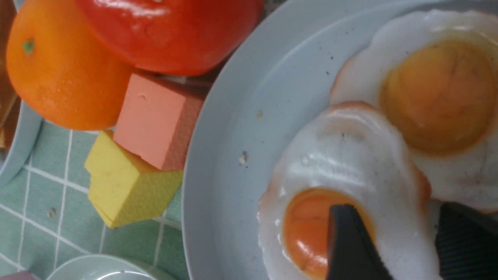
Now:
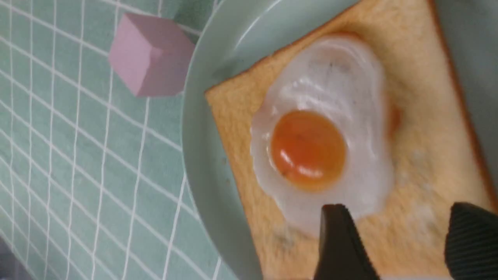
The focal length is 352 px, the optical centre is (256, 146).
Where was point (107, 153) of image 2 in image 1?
out of view
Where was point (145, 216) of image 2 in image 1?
out of view
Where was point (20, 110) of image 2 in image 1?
out of view
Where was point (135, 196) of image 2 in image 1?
out of view
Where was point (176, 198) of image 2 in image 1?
out of view
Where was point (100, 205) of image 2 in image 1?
out of view
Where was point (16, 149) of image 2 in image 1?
out of view
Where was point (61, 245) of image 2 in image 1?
out of view
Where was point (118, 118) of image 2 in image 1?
out of view
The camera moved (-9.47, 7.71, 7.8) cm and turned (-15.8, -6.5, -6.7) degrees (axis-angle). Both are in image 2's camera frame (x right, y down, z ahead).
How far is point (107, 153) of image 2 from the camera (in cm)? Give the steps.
Same point in image 1: out of view, so can't triangulate
Estimated depth ~ 31.8 cm
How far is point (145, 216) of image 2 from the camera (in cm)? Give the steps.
Same point in image 1: out of view, so can't triangulate
Estimated depth ~ 29.6 cm
